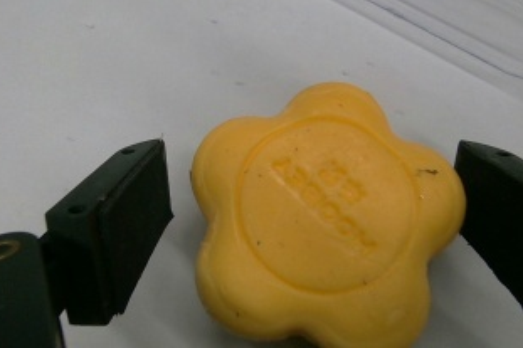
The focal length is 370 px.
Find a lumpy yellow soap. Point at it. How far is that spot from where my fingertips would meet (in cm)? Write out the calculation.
Where the fingertips would meet: pixel (305, 174), depth ~ 11.2 cm
Lumpy yellow soap: pixel (330, 199), depth ~ 7.6 cm
Ahead = object depth - fingertip depth = 7.6 - 11.2 = -3.6 cm
Right of the fingertips ~ 0.2 cm
Down from the fingertips ~ 0.3 cm
Straight-line distance = sqrt(ahead**2 + right**2 + down**2) = sqrt((-3.6)**2 + 0.2**2 + 0.3**2) = 3.6 cm
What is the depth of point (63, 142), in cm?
12.1
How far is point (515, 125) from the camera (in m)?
0.12
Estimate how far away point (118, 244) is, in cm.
6.8
